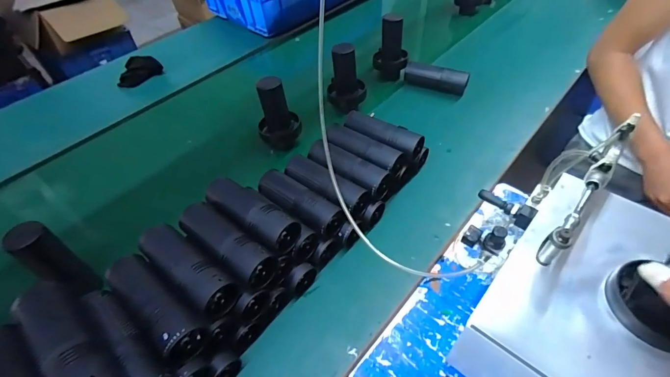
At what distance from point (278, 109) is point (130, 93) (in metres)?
0.583

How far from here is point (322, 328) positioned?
1.790 ft

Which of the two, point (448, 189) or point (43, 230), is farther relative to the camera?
point (448, 189)

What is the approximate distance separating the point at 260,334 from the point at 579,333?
16.55 inches

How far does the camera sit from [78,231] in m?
0.686

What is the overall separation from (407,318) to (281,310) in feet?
0.672

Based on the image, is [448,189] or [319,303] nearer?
[319,303]

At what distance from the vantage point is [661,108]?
64.4 cm

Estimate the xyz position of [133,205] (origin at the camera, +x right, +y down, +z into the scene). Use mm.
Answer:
(-440, 38, 760)

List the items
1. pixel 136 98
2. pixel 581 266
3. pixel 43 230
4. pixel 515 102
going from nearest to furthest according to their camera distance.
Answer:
pixel 581 266
pixel 43 230
pixel 515 102
pixel 136 98

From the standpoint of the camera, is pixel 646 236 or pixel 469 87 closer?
pixel 646 236

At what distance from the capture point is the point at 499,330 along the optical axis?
39.8cm

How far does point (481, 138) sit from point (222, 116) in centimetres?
79.1

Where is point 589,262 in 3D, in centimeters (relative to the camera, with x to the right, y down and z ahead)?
(32.0, 9.3, 43.8)

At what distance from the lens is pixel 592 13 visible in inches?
47.08

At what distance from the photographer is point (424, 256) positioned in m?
0.625

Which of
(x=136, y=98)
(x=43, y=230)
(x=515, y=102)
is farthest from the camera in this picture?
(x=136, y=98)

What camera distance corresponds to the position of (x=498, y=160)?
0.773 meters

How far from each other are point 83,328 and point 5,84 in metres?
2.309

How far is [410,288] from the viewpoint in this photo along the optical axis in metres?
0.579

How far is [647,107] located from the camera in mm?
658

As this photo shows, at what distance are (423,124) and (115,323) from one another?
0.743 metres

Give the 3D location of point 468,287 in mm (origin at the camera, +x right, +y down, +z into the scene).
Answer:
(227, 169, 592)
